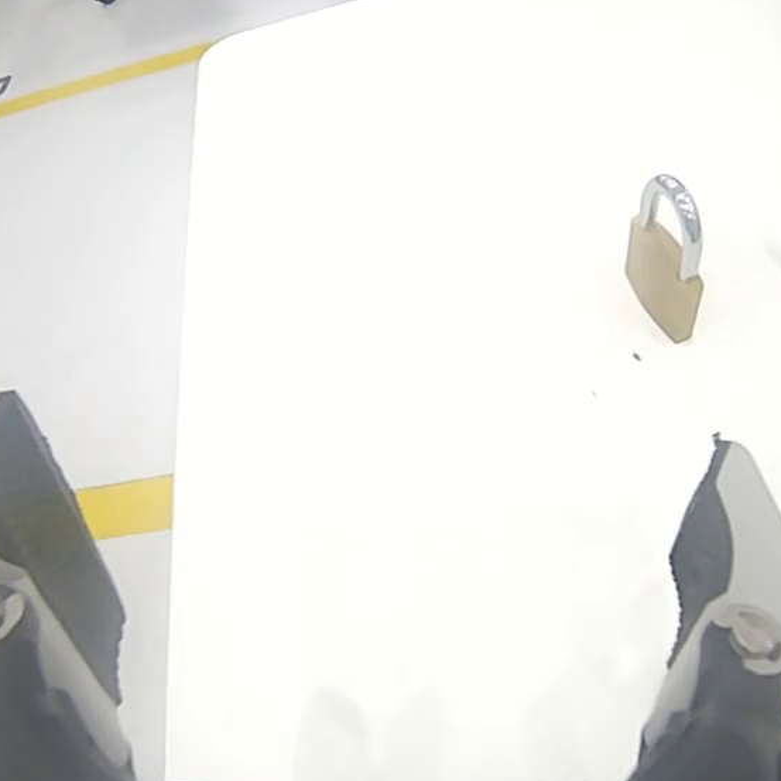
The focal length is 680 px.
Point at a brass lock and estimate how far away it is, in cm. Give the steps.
Position in the image: (661, 267)
Endpoints: (661, 175), (665, 333)
Size in the image = √((665 − 661)² + (333 − 175)²) = 158 px
Physical size ≈ 6.4 cm
Depth = focal length × physical size ÷ size in the image = 680 × 6.4 ÷ 158 = 27.5 cm
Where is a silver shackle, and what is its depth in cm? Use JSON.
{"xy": [661, 184], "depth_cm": 24.9}
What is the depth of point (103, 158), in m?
1.894
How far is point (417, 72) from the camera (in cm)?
42.1
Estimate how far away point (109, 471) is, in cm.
129.2
